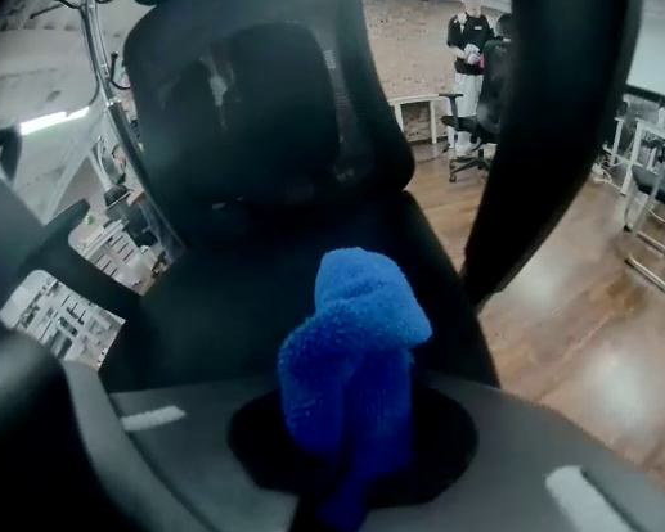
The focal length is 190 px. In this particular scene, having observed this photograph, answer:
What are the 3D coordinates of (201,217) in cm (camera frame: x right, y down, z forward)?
(-24.9, -8.9, 33.4)

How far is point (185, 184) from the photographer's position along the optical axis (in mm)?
288

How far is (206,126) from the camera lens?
0.755 feet

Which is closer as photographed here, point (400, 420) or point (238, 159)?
point (400, 420)

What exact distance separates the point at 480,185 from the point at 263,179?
172.8 cm

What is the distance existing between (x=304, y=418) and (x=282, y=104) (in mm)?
309

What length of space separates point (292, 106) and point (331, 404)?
0.990ft

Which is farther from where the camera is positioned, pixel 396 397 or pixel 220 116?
pixel 220 116

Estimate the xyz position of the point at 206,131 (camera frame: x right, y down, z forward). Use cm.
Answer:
(-19.4, -19.7, 23.5)

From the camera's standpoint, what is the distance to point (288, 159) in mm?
263

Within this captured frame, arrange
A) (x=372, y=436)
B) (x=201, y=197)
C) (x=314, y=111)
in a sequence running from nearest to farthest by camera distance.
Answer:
(x=372, y=436), (x=314, y=111), (x=201, y=197)

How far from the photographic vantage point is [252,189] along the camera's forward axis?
29.2 cm

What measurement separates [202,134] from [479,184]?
5.992 ft

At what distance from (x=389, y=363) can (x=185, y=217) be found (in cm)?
43.0

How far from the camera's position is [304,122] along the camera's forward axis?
228 mm

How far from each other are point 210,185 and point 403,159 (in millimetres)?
311

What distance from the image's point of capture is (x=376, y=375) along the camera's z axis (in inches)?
2.37

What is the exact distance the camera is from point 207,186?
0.948ft

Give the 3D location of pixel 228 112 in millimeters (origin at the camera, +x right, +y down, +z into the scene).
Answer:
(-152, -212, 218)

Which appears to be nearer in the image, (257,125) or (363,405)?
(363,405)

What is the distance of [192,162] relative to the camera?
0.865ft

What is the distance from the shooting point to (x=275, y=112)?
21.7cm

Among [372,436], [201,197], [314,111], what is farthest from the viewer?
[201,197]
